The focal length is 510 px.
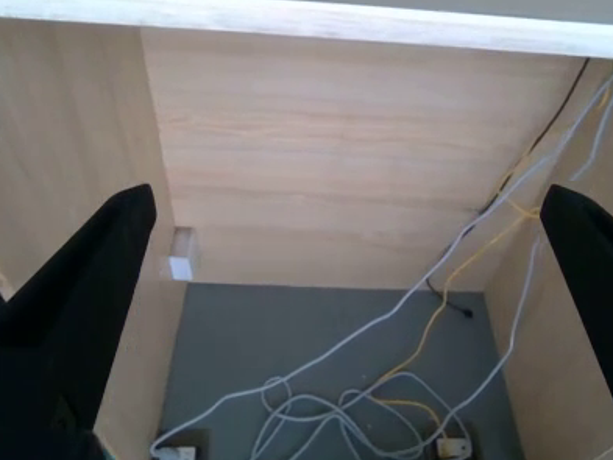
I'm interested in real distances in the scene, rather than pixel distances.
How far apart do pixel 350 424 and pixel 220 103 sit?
0.73 m

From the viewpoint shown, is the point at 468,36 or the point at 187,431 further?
the point at 187,431

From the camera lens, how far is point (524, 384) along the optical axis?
1.14 m

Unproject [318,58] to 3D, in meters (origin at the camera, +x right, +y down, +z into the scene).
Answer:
(0.023, -0.286, 0.867)

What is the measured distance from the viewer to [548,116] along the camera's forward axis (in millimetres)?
948

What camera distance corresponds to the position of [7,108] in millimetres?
471

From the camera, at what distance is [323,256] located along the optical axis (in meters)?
1.25

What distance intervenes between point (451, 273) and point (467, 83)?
1.808 feet

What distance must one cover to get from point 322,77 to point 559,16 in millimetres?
696

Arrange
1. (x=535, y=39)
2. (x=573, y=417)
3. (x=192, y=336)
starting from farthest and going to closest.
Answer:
(x=192, y=336)
(x=573, y=417)
(x=535, y=39)

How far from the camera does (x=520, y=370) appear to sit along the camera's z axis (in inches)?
45.57

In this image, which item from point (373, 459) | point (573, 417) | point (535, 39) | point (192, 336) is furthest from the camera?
point (192, 336)

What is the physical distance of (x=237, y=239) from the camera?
120.9 centimetres

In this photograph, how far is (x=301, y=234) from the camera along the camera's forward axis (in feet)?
3.92

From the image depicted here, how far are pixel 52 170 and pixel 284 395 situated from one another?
0.79 meters

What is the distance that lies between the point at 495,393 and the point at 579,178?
0.54 m

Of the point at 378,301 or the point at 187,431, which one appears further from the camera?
the point at 378,301

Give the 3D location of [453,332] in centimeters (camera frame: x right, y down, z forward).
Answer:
(36.4, 25.6, 128.5)

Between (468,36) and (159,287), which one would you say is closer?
(468,36)

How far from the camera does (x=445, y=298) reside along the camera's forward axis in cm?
134.2

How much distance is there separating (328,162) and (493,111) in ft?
1.06

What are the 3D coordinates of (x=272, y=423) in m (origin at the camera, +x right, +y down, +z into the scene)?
(-0.072, 0.421, 1.141)

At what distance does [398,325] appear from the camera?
1.29 metres
